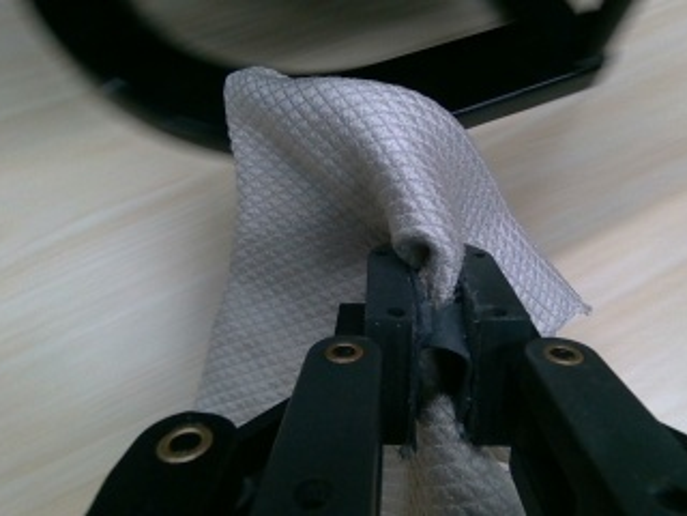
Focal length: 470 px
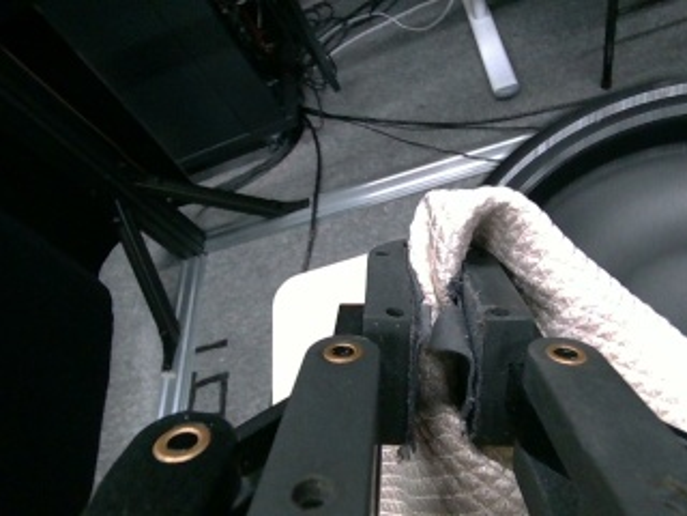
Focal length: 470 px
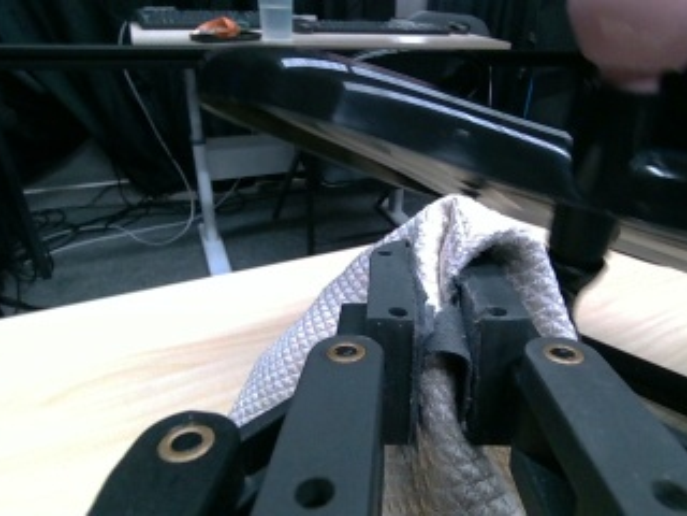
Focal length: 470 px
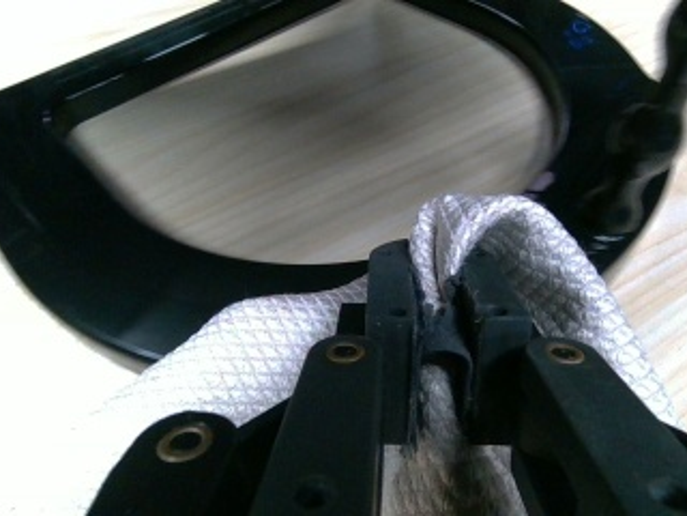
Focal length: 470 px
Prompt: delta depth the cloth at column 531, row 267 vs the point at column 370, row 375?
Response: 3.2 centimeters

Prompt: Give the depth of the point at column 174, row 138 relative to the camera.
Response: 20.5 centimeters

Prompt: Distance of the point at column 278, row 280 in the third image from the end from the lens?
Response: 125.5 centimeters

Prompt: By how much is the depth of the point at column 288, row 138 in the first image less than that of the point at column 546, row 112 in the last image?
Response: 8.1 centimeters

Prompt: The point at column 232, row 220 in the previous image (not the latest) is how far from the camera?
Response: 193.3 centimeters

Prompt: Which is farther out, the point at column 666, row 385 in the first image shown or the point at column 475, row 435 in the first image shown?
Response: The point at column 666, row 385 in the first image shown

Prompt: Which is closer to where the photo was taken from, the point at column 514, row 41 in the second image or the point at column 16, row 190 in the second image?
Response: The point at column 16, row 190 in the second image

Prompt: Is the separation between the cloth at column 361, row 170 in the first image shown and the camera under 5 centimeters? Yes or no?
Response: No

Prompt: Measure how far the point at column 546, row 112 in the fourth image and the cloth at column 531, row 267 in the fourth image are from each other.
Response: 12.6 centimeters

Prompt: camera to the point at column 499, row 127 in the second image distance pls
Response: 122.3 centimeters

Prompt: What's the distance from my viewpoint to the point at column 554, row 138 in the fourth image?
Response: 18.1 centimeters

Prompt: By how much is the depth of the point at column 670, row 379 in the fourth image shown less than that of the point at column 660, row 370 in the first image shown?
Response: 4.1 centimeters

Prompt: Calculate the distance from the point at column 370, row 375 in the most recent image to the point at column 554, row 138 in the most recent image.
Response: 15.6 centimeters

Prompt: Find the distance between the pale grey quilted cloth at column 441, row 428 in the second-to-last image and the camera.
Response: 8.1 centimeters

